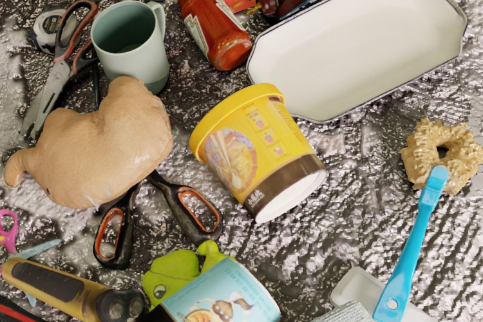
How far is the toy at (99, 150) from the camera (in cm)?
69.9
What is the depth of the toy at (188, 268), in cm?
63.9
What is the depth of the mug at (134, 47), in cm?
75.1
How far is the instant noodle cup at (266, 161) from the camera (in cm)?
64.7
